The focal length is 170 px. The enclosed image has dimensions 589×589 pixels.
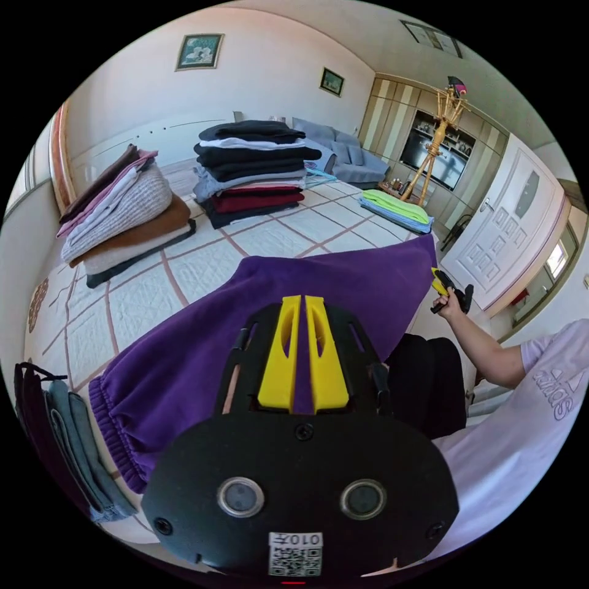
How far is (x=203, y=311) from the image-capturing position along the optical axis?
0.300 metres

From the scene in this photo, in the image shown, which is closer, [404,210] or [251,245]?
[251,245]

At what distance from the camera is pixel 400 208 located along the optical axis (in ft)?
2.565

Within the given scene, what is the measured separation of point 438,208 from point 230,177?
461.2 centimetres

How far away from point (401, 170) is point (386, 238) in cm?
416.0

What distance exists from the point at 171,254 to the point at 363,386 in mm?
583

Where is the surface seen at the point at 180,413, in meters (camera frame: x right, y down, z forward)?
(-0.175, 0.172, 0.190)

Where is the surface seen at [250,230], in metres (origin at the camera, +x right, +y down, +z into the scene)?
(-0.160, -0.244, 0.562)

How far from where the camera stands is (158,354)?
0.227 metres

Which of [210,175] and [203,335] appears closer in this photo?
[203,335]

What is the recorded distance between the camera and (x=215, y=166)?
15.36 inches

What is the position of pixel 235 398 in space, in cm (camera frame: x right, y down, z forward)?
(-2.5, 4.1, 6.2)

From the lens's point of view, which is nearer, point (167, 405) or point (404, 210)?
point (167, 405)

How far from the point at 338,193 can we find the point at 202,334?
1097mm

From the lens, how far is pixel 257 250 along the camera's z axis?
502 millimetres

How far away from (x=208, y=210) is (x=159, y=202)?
248mm

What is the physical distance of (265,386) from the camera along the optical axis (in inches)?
2.64

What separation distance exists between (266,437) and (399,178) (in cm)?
489.8

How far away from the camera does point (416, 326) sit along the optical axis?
1378 mm

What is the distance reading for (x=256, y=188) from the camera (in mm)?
530

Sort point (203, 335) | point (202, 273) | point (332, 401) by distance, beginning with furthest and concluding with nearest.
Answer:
point (202, 273), point (203, 335), point (332, 401)

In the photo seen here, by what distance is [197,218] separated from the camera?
577 mm

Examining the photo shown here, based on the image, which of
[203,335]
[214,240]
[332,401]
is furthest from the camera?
[214,240]
